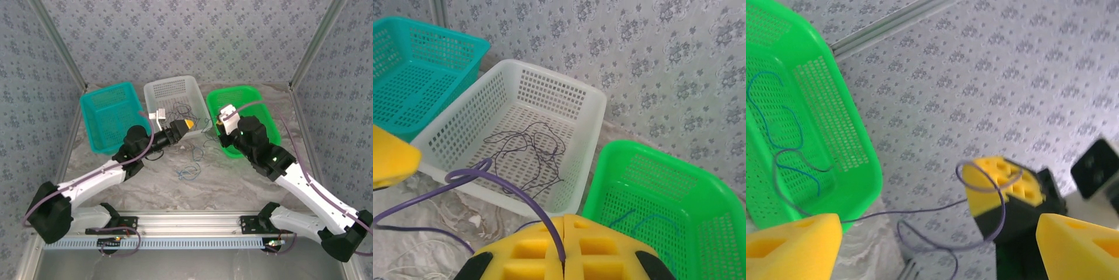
1. Is the gripper to the left of the green basket at (857, 152) in the image?
(a) No
(b) Yes
a
2. How much does the wrist need to advance for the fingertips to be even with the green basket at (857, 152)?
(a) 30.0 inches
(b) 20.8 inches
(c) 14.4 inches
(d) 43.3 inches
c
